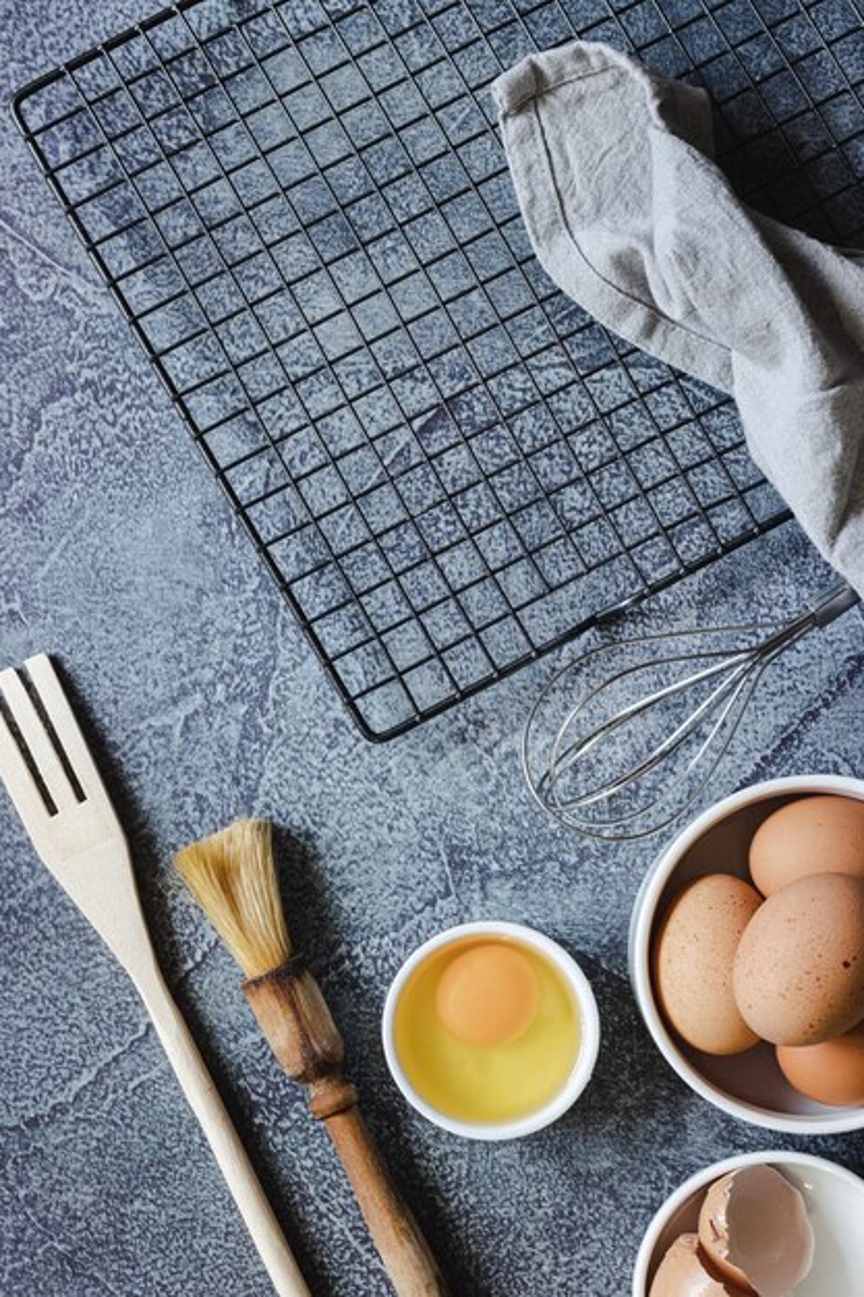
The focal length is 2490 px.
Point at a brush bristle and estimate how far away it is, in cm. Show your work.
Position in the image: (241, 894)
Opposite edges: (220, 831), (268, 970)
Size in pixels = sqrt((268 - 220)^2 + (970 - 831)^2) = 147 px
Real size ≈ 4.8 cm
Depth = focal length * real size / size in pixels = 2490 * 4.8 / 147 = 81.3 cm
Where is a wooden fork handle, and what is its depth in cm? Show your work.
Position in the image: (222, 1136)
Opposite edges: (148, 970), (297, 1293)
Size in pixels = sqrt((297 - 148)^2 + (1293 - 970)^2) = 356 px
Real size ≈ 11.8 cm
Depth = focal length * real size / size in pixels = 2490 * 11.8 / 356 = 82.5 cm
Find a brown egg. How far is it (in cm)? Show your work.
Position in the image: (705, 962)
Opposite edges: (701, 1049), (707, 875)
Size in pixels = sqrt((707 - 701)^2 + (1049 - 875)^2) = 174 px
Real size ≈ 5.3 cm
Depth = focal length * real size / size in pixels = 2490 * 5.3 / 174 = 75.8 cm
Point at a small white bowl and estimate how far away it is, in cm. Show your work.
Position in the image: (581, 1057)
Opposite edges: (469, 925), (531, 1132)
Size in pixels = sqrt((531 - 469)^2 + (1132 - 925)^2) = 216 px
Real size ≈ 7.0 cm
Depth = focal length * real size / size in pixels = 2490 * 7.0 / 216 = 80.7 cm
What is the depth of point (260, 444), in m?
0.824
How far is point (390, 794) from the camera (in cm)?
82.9
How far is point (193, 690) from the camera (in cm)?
83.2
